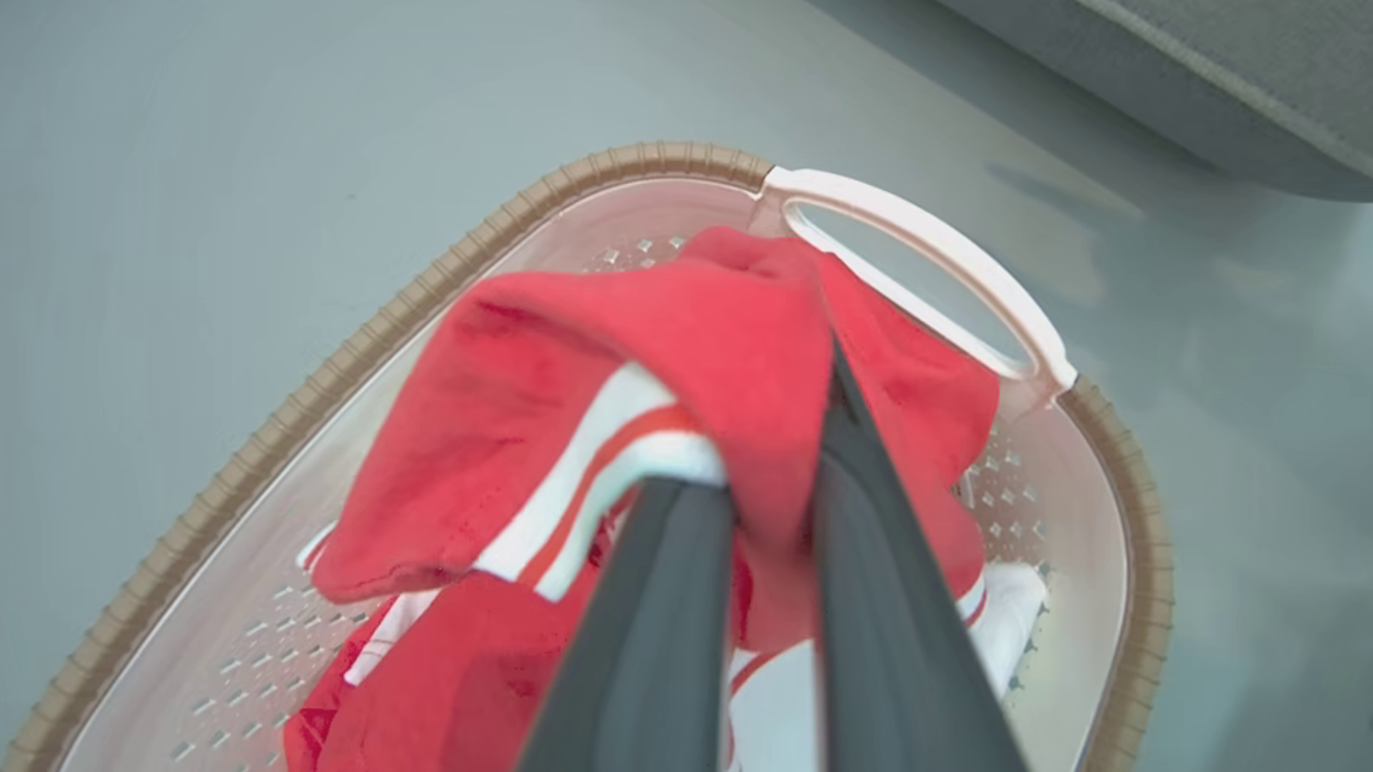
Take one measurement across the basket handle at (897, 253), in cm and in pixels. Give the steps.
True size ≈ 10.8 cm
Endpoints: (766, 176), (1065, 353)
Size in the image = √((1065 − 766)² + (353 − 176)²) = 347 px
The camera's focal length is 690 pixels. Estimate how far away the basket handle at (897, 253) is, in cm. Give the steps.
Distance = focal length × true size / size in the image = 690 × 10.8 / 347 = 21.5 cm
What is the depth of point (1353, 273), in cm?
41.8
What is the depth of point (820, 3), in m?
0.445
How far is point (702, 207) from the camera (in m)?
0.242
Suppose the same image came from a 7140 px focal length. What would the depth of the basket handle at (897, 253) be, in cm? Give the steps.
Distance = focal length × true size / size in the image = 7140 × 10.8 / 347 = 222.2 cm
